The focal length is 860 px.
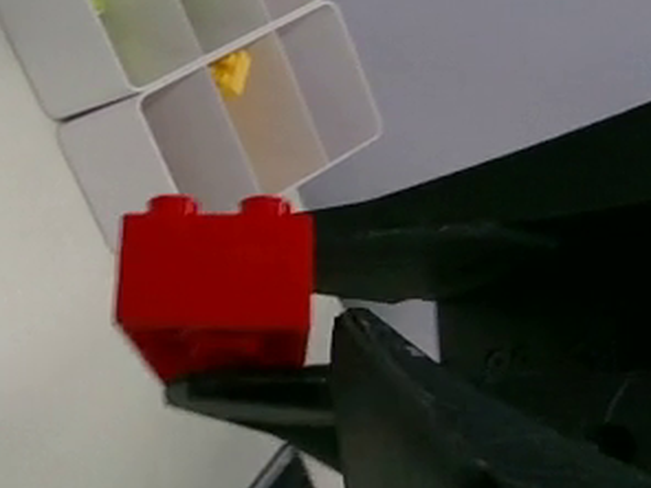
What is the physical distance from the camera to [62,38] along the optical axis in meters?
0.466

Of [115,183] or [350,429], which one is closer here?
[350,429]

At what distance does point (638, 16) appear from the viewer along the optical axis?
0.637m

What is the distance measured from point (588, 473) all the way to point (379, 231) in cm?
9.3

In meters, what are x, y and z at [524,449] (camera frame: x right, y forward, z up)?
(0.019, 0.089, -0.020)

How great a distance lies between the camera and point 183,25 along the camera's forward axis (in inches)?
19.11

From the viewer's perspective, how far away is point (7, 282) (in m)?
0.456

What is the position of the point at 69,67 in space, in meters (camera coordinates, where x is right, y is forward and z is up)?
(-0.146, 0.474, 0.101)

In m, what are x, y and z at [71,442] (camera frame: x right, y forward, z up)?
(-0.145, 0.478, -0.114)

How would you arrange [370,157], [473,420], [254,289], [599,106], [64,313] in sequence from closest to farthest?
[473,420]
[254,289]
[64,313]
[599,106]
[370,157]

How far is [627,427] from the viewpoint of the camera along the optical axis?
156 mm

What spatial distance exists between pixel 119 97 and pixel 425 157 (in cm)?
32.9

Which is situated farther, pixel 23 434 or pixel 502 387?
pixel 23 434

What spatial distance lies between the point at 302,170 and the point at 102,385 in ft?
0.600

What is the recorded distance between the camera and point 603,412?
15.8 centimetres

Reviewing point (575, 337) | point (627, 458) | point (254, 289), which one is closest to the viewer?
point (254, 289)

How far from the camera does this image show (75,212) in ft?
1.666

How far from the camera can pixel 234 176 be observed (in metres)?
0.519

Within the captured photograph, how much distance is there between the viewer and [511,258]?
183 mm

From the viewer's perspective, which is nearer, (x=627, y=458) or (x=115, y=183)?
(x=627, y=458)

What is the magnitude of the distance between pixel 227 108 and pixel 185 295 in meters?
0.436

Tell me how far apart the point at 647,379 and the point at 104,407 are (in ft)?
1.314

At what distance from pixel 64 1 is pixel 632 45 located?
1.332 ft
